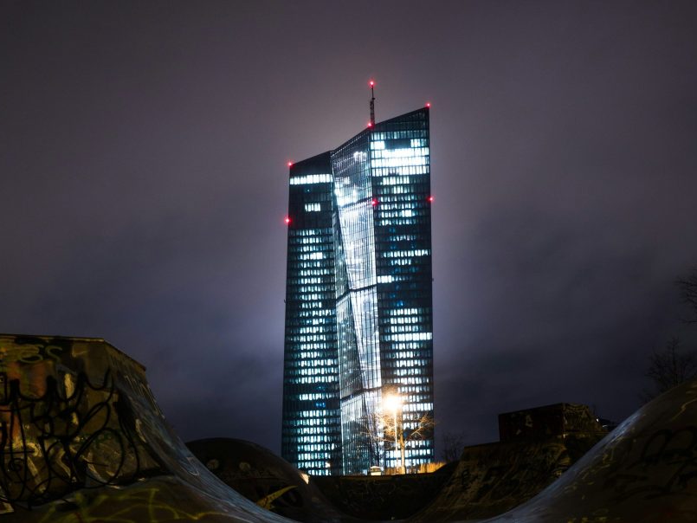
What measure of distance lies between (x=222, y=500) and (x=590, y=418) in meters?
15.9

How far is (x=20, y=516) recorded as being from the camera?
8.29 m

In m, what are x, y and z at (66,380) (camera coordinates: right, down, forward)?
(-4.04, 1.70, 9.58)

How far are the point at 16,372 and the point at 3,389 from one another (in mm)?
279

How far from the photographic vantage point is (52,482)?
28.4 feet

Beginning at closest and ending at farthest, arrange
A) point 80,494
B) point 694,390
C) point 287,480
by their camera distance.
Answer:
point 80,494, point 694,390, point 287,480

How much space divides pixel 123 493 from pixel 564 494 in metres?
7.29

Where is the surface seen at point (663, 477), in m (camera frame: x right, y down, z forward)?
(4.66, 3.19, 9.84)

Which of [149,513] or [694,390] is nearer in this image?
[149,513]

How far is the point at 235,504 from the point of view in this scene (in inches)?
427

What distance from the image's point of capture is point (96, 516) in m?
8.45

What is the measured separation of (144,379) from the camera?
12.1 meters

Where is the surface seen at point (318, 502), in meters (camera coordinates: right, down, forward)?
(-1.17, 9.31, 25.78)

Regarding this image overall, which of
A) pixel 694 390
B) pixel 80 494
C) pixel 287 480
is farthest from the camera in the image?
pixel 287 480

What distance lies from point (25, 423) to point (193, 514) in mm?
2568

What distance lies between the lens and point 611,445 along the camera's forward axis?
11.8 m

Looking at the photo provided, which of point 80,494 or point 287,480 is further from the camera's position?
point 287,480

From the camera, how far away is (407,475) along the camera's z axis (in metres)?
29.6

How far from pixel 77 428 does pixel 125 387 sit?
129cm

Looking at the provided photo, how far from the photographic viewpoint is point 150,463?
31.5ft

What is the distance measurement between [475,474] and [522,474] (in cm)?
265

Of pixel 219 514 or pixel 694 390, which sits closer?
pixel 219 514

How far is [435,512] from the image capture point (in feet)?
72.4
